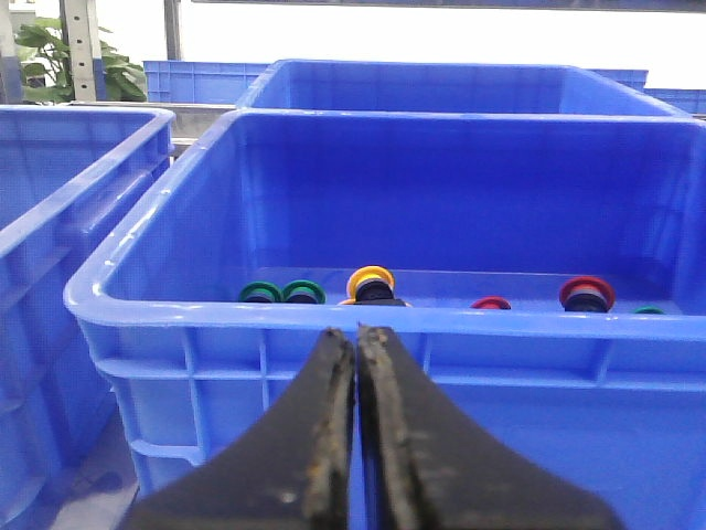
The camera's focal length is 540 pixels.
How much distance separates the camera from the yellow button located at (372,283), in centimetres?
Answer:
42.2 cm
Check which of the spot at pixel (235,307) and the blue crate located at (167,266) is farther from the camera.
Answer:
the blue crate located at (167,266)
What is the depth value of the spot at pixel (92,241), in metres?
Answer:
0.318 m
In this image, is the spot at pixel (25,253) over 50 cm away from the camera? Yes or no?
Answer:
no
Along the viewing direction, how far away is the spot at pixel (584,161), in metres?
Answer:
0.494 m
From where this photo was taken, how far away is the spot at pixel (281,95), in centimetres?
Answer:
70.6 cm
